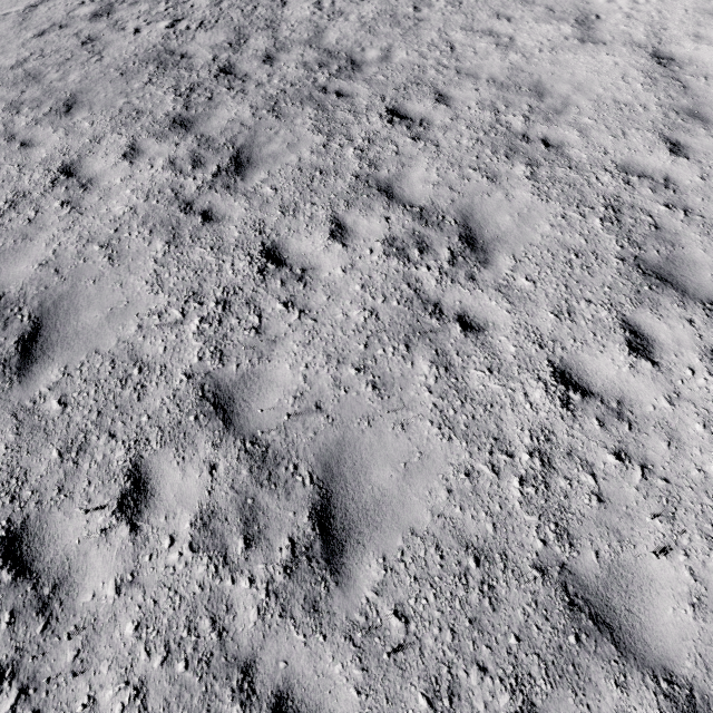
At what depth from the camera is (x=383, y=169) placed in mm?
5957

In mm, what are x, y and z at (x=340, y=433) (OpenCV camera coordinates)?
(-173, 831, 3828)

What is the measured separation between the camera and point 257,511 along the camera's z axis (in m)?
3.45

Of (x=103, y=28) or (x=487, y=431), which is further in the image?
(x=103, y=28)

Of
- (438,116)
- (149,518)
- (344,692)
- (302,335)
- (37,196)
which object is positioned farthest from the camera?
(438,116)

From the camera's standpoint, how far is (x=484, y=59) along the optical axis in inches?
304

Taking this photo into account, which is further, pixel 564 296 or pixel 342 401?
pixel 564 296

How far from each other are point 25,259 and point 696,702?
8.65 m

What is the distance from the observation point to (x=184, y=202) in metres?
5.57

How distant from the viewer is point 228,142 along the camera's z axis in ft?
20.8

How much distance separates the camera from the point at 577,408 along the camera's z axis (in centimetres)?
396

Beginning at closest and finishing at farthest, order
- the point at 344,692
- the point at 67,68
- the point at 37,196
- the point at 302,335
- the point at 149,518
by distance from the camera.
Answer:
the point at 344,692, the point at 149,518, the point at 302,335, the point at 37,196, the point at 67,68

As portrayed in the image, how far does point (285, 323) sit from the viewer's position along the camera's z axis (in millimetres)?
4473

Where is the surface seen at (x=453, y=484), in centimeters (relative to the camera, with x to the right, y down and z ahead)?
(99, 129, 362)

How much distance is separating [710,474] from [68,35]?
15157 mm

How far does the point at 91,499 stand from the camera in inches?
137

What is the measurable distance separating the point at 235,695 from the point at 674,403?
5090mm

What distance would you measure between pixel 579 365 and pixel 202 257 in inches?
200

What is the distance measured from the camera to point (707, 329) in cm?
433

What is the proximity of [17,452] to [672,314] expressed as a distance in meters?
7.62

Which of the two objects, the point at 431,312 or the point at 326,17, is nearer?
the point at 431,312

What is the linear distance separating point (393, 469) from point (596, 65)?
366 inches

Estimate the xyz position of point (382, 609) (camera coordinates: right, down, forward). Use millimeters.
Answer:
(229, 2213, 3113)
